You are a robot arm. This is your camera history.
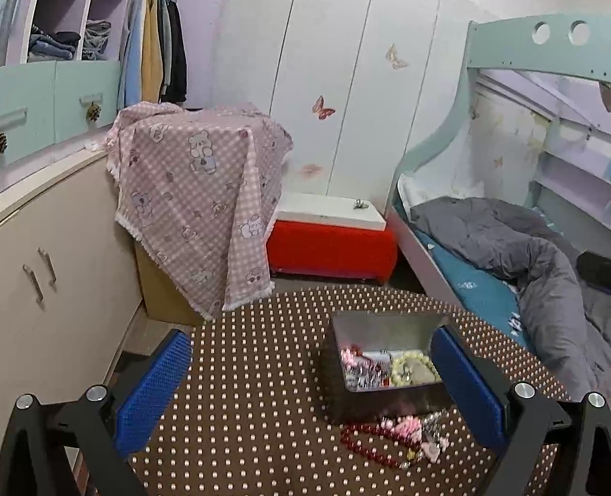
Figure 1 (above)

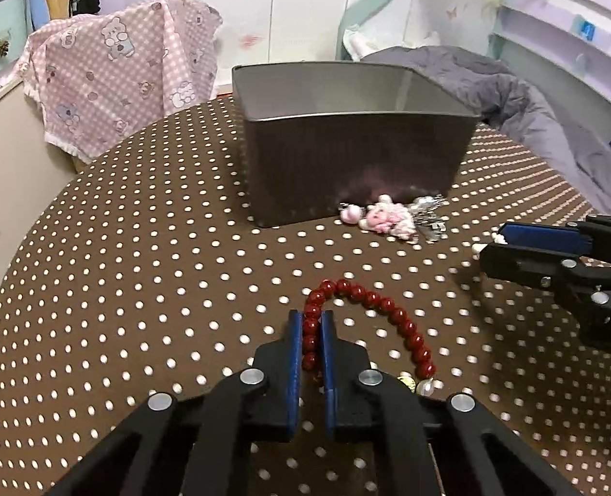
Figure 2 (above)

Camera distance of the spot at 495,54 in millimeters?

1444 mm from the camera.

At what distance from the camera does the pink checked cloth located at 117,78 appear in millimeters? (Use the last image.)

The camera is 615 mm from the pink checked cloth located at 117,78.

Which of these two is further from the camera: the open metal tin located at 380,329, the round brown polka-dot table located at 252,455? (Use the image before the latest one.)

The open metal tin is more distant.

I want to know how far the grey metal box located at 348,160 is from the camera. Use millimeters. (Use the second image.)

The grey metal box located at 348,160 sits about 148 mm away.

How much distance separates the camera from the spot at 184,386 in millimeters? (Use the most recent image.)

109 mm or so.

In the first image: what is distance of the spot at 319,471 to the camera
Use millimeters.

Depth: 200 mm.

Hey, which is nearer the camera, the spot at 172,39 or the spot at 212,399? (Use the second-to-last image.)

Looks like the spot at 212,399.

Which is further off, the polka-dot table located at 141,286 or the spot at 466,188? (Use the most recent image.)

The spot at 466,188 is further away.

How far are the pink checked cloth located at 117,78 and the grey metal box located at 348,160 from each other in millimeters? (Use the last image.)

About 844 mm.

